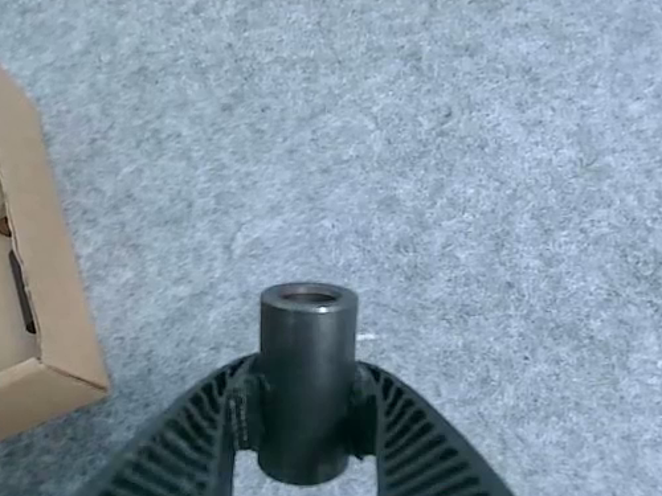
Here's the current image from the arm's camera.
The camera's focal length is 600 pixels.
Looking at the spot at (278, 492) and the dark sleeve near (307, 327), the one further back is the spot at (278, 492).
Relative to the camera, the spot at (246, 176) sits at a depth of 10 in.
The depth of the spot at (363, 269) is 10 in.
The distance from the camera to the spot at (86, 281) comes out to 10 in.
